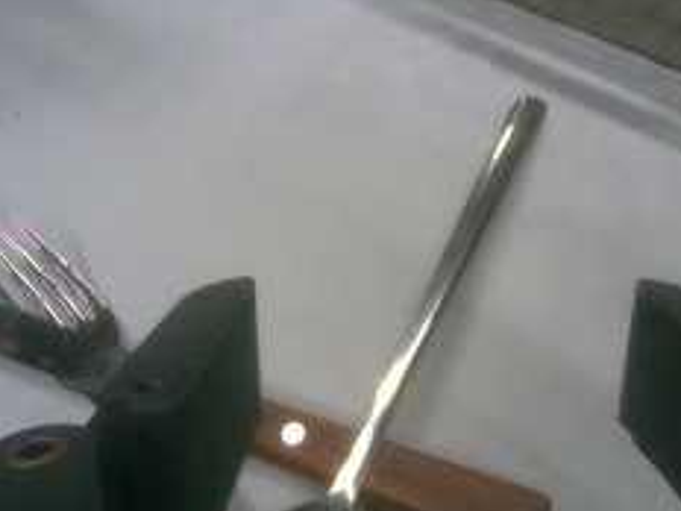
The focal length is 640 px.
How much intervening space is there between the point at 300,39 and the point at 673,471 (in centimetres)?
19.6

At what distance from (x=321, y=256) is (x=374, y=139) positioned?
4.4 cm

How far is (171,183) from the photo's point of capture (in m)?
0.220

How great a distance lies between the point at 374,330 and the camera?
17.6 centimetres

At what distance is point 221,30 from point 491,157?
0.397 ft

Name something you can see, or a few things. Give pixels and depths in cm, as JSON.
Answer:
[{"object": "spoon", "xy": [409, 350], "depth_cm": 17.0}]

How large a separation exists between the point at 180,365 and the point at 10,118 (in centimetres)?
22.0

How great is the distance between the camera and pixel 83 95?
0.826 feet

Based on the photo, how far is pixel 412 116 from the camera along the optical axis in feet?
0.681

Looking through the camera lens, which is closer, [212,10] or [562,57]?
[562,57]

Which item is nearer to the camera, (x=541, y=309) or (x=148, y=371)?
(x=148, y=371)

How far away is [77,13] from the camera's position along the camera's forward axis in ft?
0.909

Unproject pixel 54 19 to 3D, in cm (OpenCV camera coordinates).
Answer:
(-12.0, -9.9, 27.9)

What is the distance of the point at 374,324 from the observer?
0.177 meters

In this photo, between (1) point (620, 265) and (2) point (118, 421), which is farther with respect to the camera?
(1) point (620, 265)

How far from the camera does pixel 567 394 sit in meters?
0.154

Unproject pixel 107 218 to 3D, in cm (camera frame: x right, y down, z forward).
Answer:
(-7.8, -1.2, 22.0)

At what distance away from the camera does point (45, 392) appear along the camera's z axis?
0.193 meters
